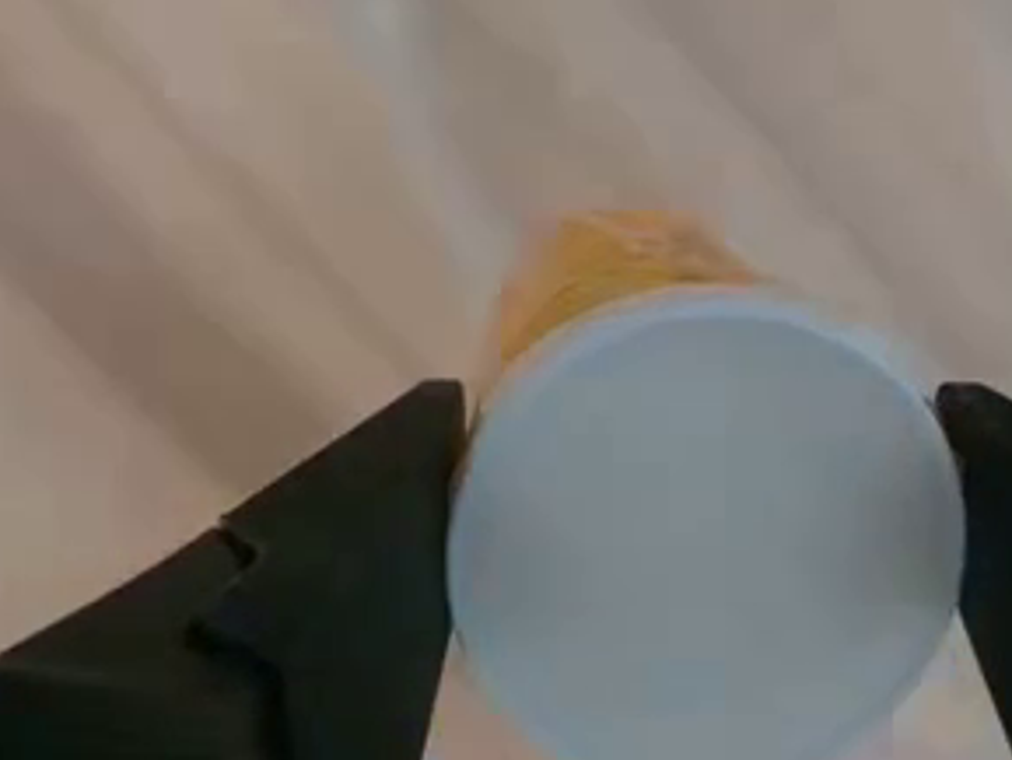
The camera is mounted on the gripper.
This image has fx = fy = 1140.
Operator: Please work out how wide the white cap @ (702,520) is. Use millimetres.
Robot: 45 mm
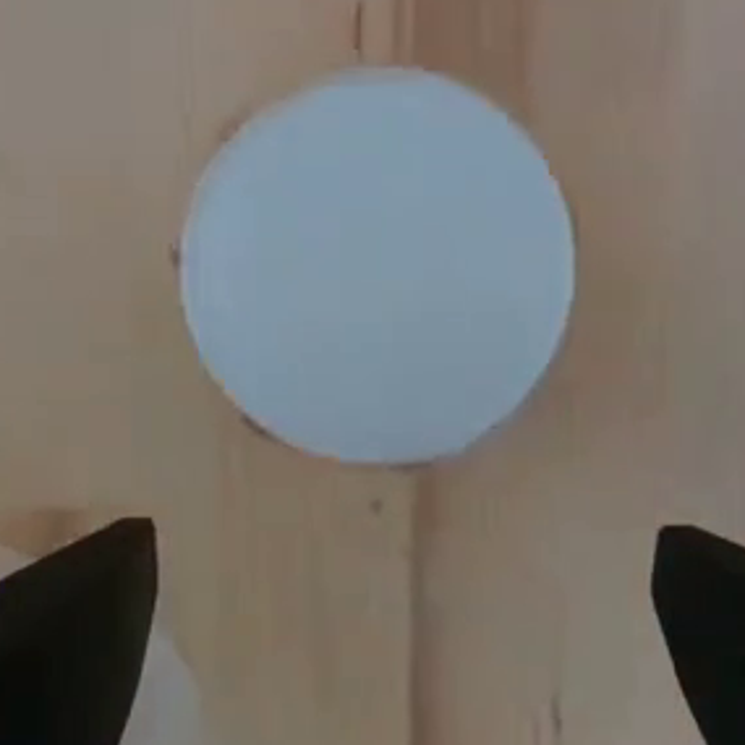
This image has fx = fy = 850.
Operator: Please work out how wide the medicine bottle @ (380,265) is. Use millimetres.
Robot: 45 mm
